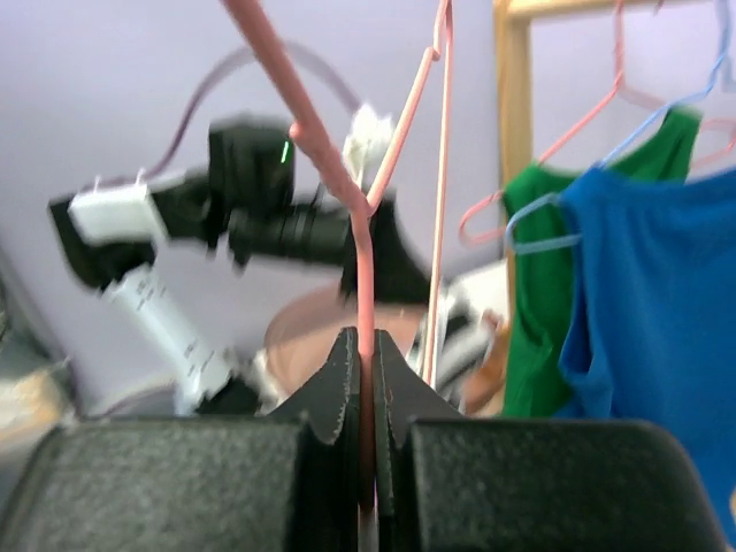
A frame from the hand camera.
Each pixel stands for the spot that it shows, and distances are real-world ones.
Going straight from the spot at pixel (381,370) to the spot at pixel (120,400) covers 93 cm.
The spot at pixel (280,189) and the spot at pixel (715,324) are 47 cm apart.
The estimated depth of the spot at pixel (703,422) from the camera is 52 cm.
